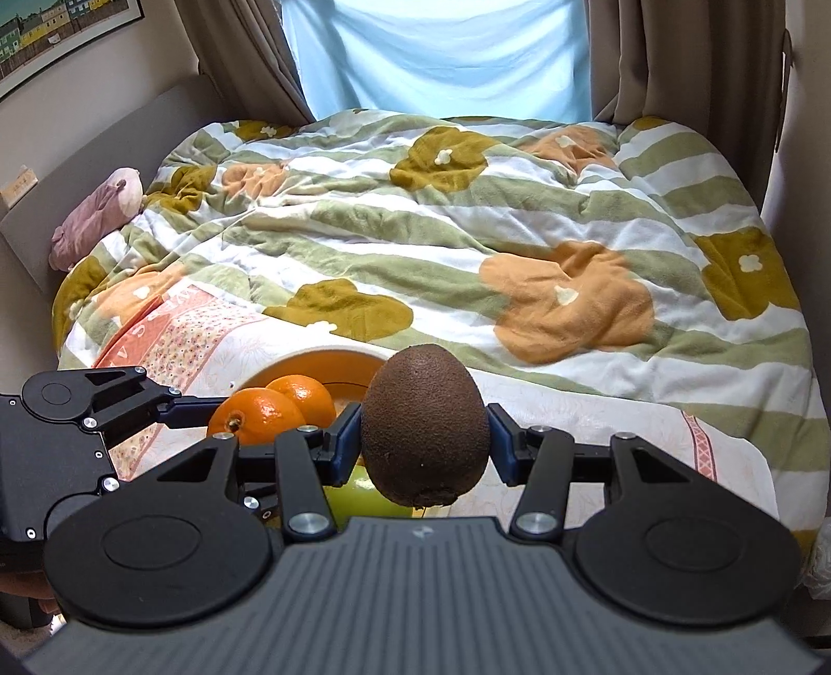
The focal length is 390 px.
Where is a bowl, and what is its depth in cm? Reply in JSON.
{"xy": [317, 358], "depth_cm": 30.4}
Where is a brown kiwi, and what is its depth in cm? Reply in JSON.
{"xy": [425, 431], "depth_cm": 11.1}
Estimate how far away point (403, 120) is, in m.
1.003
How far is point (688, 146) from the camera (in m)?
0.670
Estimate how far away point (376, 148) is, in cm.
100.9
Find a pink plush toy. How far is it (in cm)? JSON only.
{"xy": [98, 213], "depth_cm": 86.2}
